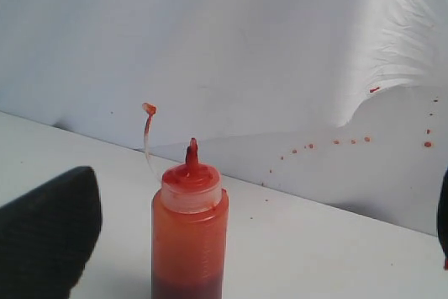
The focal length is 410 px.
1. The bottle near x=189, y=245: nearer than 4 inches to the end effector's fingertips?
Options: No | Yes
No
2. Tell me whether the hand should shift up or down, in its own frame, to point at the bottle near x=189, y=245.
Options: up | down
down
